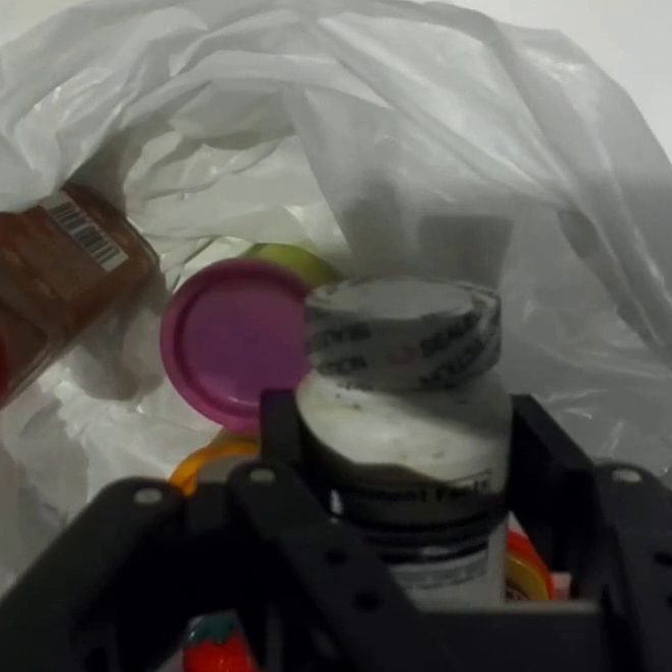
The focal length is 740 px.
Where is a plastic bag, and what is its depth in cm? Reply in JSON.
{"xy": [407, 135], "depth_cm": 19.3}
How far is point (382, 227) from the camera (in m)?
0.20
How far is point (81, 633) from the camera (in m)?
0.09
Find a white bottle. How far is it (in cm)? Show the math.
Position in the image: (403, 396)
Opposite edges: (319, 443), (509, 443)
Apparent span = 509 - 319 = 190 px
Physical span ~ 3.7 cm
Distance = focal length * physical span / apparent span = 740 * 3.7 / 190 = 14.4 cm
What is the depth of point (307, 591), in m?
0.09
